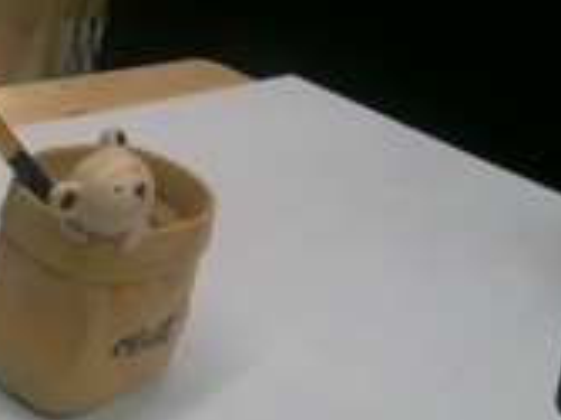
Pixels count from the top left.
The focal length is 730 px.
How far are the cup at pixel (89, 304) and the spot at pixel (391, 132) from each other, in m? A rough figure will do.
0.46 m
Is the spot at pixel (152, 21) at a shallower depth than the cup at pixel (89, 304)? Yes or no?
No
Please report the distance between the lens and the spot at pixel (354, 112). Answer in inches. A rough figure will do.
27 in
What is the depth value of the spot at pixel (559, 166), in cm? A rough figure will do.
125 cm
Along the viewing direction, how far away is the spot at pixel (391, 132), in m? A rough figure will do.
0.66 m
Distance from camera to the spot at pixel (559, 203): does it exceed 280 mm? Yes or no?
Yes
